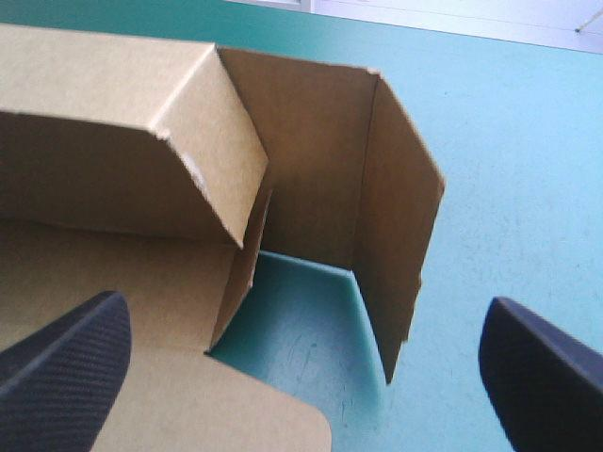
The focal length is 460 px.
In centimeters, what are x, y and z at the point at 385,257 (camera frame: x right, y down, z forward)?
(5.5, 3.4, 29.9)

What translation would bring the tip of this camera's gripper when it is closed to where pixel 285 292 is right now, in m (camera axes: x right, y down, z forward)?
(-0.014, 0.041, 0.261)

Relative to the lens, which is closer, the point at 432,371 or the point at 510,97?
the point at 432,371

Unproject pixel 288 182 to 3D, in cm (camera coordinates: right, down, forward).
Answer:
(-0.8, -1.6, 34.1)

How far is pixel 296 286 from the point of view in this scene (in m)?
0.387

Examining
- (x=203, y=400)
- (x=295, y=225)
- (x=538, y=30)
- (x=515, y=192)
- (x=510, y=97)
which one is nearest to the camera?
(x=203, y=400)

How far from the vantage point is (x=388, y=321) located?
0.314 metres

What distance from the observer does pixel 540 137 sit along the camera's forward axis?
1.692 feet

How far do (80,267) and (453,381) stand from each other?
30.8cm

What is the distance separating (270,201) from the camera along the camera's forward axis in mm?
359

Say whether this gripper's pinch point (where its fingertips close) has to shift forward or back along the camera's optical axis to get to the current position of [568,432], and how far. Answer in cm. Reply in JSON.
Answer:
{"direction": "back", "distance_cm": 3.6}

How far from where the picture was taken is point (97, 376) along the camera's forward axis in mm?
105

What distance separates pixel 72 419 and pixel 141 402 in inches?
10.02

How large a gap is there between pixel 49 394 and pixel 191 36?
62.0 centimetres

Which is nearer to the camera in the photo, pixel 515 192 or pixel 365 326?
pixel 365 326

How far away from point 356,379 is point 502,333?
250 millimetres

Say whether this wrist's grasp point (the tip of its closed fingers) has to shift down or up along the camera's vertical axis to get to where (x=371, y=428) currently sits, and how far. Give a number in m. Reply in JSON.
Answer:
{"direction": "down", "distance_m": 0.121}

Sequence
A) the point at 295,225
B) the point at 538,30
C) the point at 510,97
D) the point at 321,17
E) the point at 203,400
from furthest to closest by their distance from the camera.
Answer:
the point at 538,30 > the point at 321,17 > the point at 510,97 > the point at 295,225 > the point at 203,400

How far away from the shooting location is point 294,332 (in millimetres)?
361

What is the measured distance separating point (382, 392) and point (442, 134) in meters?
0.295

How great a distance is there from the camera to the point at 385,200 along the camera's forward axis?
0.931ft

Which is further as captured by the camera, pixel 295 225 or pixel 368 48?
pixel 368 48

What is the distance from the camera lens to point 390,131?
0.262 meters

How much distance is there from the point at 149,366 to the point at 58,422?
0.267 meters

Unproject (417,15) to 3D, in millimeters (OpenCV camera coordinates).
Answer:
(521, -836, 2078)

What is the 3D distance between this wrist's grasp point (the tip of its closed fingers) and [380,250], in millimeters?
195

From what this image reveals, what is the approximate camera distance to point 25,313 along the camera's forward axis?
0.363m
